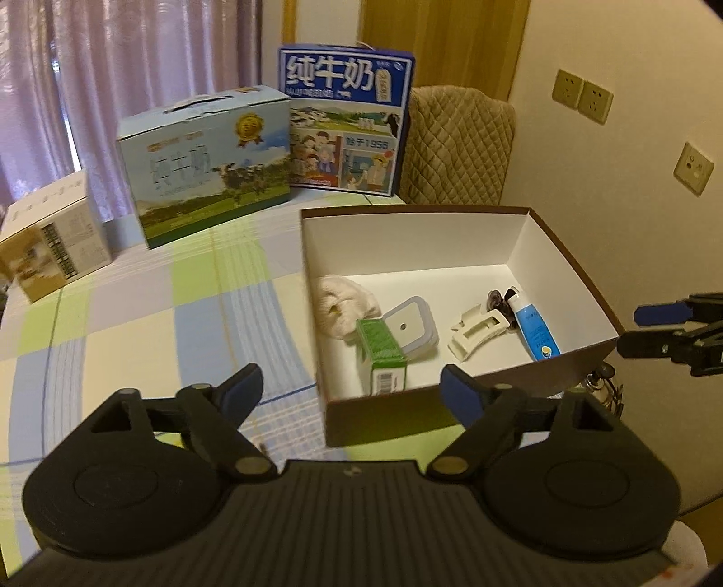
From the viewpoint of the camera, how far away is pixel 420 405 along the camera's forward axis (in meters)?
0.265

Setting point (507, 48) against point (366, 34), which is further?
point (507, 48)

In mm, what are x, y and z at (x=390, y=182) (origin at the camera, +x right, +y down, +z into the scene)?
(72, -203, 624)

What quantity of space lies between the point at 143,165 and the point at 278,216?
0.256 m

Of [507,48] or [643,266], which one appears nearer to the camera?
[643,266]

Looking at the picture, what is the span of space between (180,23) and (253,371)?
1.408 m

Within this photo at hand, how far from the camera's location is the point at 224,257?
0.494 m

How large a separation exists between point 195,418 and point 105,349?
0.406 metres

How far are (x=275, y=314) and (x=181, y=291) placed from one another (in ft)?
0.482

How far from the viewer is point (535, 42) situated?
63.1 centimetres

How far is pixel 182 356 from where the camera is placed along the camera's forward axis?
37.1 centimetres

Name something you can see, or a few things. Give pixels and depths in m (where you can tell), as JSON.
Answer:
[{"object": "white square container", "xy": [410, 324], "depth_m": 0.377}, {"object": "white carton", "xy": [49, 238]}, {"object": "cream hair clip", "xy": [476, 329], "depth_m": 0.412}, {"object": "blue tube", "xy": [535, 327], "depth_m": 0.401}, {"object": "white cloth", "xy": [342, 304], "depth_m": 0.380}, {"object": "green carton", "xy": [382, 356], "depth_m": 0.275}]

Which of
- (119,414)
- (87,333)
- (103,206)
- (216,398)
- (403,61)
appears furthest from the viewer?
(103,206)

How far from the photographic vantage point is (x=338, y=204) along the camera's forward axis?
617 mm

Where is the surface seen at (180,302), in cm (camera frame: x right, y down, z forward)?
(-24.1, 2.0, 42.6)

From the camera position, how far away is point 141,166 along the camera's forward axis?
395 mm

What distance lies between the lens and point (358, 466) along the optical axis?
0.061 meters

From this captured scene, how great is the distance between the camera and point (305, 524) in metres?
0.045
